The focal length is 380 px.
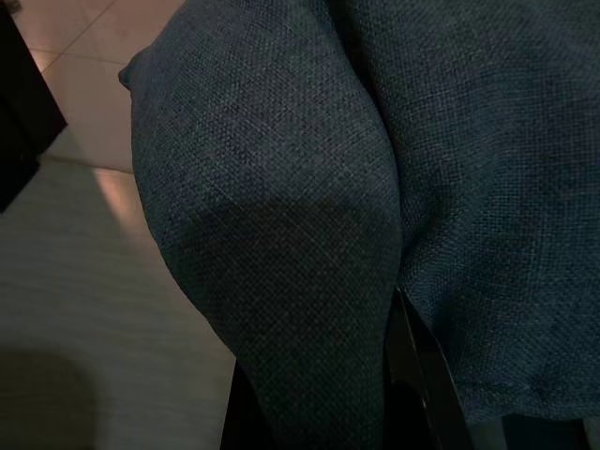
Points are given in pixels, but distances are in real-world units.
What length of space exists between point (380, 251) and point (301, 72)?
1.44 inches

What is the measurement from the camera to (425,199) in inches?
3.20

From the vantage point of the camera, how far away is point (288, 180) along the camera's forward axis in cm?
6.5

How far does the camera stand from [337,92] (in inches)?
2.84

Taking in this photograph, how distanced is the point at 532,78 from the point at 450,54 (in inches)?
0.70

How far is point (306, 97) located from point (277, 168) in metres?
0.01

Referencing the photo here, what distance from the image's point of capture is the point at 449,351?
9.2 cm

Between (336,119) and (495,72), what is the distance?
33 mm

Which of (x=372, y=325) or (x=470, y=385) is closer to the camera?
(x=372, y=325)

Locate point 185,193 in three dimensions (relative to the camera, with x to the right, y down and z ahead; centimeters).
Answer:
(-2.1, -0.5, 6.8)

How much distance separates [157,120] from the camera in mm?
78

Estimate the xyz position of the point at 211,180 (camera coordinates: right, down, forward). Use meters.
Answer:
(-0.016, -0.008, 0.067)

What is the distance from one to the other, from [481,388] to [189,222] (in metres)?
0.07

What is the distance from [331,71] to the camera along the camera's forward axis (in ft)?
0.24

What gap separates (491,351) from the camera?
0.09m

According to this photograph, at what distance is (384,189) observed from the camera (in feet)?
0.23

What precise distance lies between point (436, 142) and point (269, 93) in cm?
3.4

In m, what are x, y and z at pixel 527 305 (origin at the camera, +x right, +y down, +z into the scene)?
(0.047, 0.017, 0.081)

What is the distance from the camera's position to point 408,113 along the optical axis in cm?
7.5
